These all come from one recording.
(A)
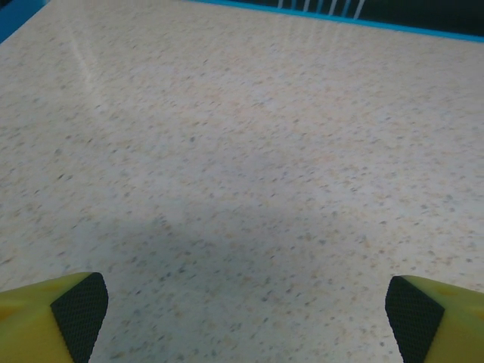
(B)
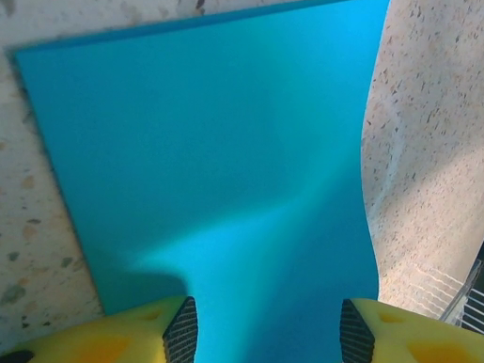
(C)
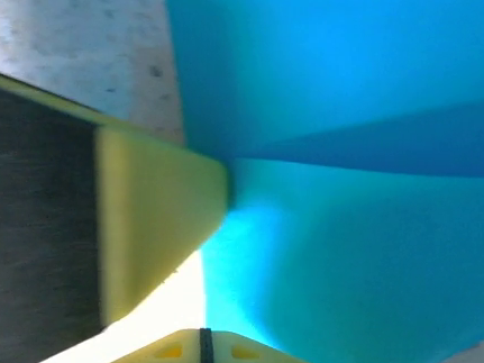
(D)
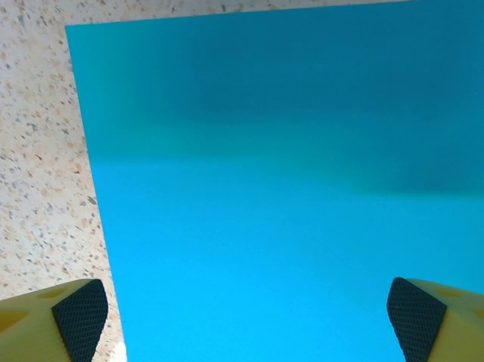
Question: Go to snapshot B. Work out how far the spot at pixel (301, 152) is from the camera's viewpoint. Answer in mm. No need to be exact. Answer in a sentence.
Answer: The estimated depth of the spot at pixel (301, 152) from the camera is 104 mm.

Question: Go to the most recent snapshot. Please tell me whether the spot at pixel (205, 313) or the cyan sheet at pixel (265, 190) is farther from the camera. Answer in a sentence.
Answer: Ranking the spot at pixel (205, 313) and the cyan sheet at pixel (265, 190) by depth, the farther comes out as the spot at pixel (205, 313).

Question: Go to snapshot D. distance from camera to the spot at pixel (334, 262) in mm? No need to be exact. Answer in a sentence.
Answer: The z-distance from the camera to the spot at pixel (334, 262) is 140 mm.

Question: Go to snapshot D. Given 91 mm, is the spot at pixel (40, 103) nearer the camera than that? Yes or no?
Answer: no

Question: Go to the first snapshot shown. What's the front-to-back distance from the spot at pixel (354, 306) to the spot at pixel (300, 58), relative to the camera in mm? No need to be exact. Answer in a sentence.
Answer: Taking the spot at pixel (354, 306) as the reference, the spot at pixel (300, 58) is farther away by 155 mm.

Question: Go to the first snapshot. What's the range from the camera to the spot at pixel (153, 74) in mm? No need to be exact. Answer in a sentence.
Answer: The camera sees the spot at pixel (153, 74) at a depth of 294 mm.

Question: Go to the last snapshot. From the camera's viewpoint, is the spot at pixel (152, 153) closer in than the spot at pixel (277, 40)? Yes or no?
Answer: no

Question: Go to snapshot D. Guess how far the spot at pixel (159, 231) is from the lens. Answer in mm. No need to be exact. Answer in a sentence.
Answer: The camera is separated from the spot at pixel (159, 231) by 151 mm.

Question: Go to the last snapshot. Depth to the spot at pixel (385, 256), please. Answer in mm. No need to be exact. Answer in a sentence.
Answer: Relative to the camera, the spot at pixel (385, 256) sits at a depth of 135 mm.

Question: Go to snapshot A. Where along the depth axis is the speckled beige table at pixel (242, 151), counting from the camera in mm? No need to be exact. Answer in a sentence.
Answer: The z-distance from the camera to the speckled beige table at pixel (242, 151) is 243 mm.

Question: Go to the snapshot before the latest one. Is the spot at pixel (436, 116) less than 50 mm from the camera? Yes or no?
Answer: no

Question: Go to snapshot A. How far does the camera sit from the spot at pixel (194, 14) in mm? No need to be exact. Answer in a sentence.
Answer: From where the picture was taken, the spot at pixel (194, 14) is about 373 mm away.

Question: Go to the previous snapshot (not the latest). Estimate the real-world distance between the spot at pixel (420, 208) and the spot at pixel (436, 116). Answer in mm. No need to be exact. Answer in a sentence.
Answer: The actual distance between the spot at pixel (420, 208) and the spot at pixel (436, 116) is close to 16 mm.

